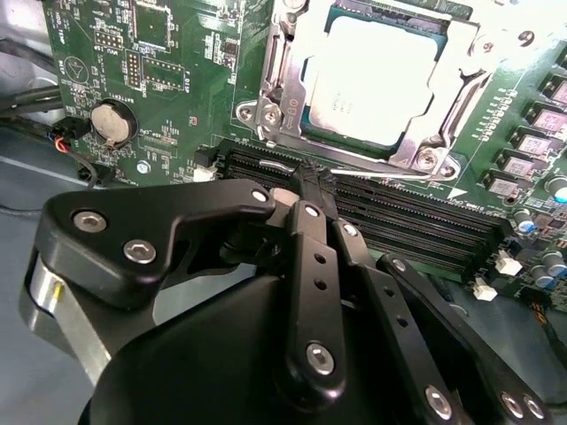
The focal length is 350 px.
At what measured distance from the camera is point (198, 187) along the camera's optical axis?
10.1 centimetres

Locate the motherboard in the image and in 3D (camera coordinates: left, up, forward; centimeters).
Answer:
(159,70), at (5.5, 6.3, 15.7)

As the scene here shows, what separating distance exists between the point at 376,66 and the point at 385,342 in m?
0.098

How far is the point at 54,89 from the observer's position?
18.7 centimetres

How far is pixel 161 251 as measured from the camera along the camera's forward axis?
0.242 feet

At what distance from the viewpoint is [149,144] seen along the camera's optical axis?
0.598 ft

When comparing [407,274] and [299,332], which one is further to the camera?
[407,274]

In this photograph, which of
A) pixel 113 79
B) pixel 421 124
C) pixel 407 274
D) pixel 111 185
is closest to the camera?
pixel 407 274

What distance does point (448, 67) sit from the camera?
12.6 cm

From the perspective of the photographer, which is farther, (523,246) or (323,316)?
(523,246)

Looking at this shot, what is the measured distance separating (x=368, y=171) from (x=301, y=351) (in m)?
0.115

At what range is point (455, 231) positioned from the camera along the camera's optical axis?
0.560 feet

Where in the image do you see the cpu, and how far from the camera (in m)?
(377, 80), 0.132 m

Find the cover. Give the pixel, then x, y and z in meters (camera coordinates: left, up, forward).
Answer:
(460, 88), at (-0.066, 0.045, 0.129)

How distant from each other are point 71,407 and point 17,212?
0.338 feet

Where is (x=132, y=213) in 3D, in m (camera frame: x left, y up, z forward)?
(0.034, -0.001, 0.079)

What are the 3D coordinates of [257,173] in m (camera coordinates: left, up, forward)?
(0.012, 0.018, 0.171)

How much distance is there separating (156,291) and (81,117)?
15.1 centimetres

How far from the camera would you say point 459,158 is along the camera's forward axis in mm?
151

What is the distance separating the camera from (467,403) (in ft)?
0.262
